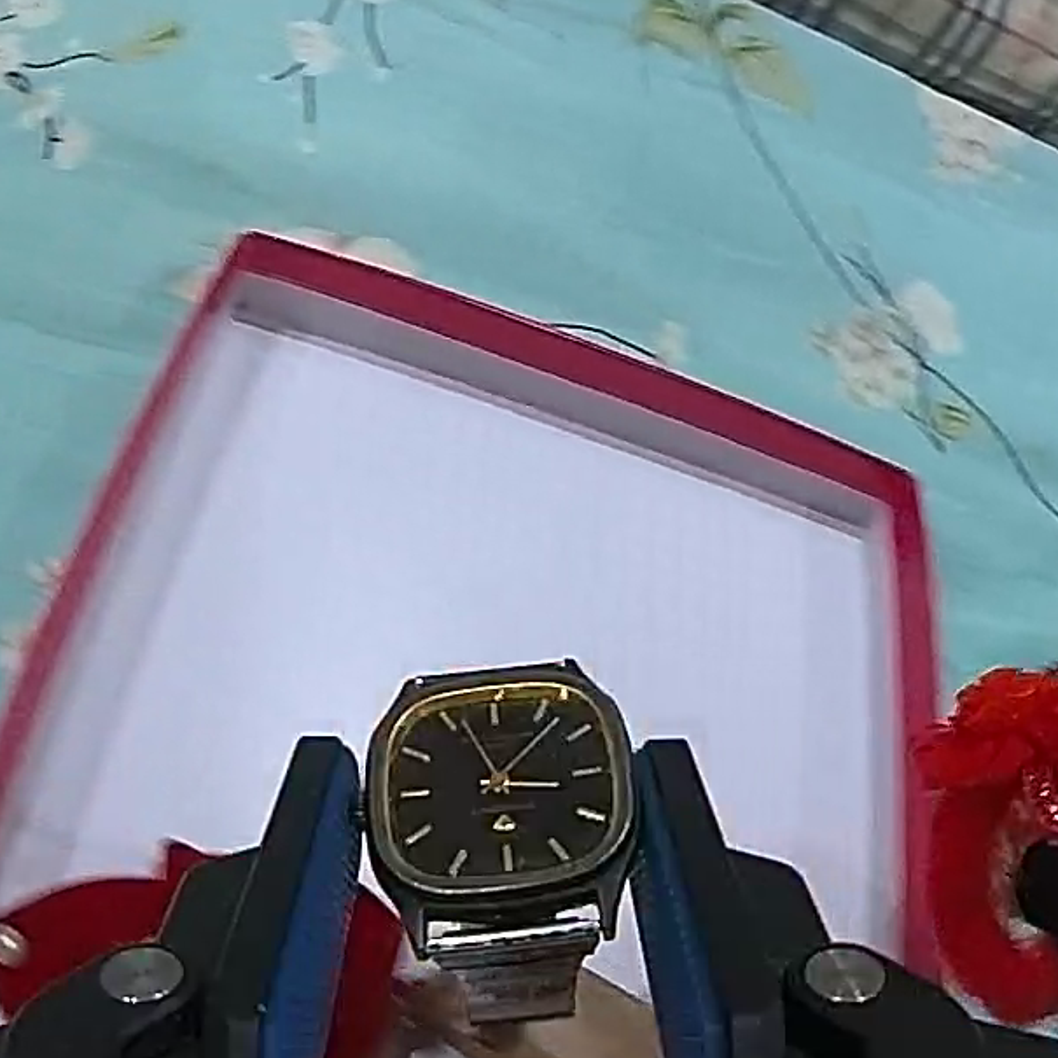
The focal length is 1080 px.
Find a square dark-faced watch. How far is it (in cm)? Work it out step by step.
Location: (497, 779)
Endpoints: (373, 857), (634, 832)
Size in the image = sqrt((634 - 373)**2 + (857 - 832)**2) = 262 px
Physical size ~ 2.7 cm
Depth = focal length * physical size / size in the image = 1080 * 2.7 / 262 = 11.1 cm
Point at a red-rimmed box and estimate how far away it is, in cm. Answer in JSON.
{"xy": [369, 478], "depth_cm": 27.8}
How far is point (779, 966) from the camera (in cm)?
7.9
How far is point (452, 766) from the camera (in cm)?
11.5
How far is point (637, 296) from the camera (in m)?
0.335
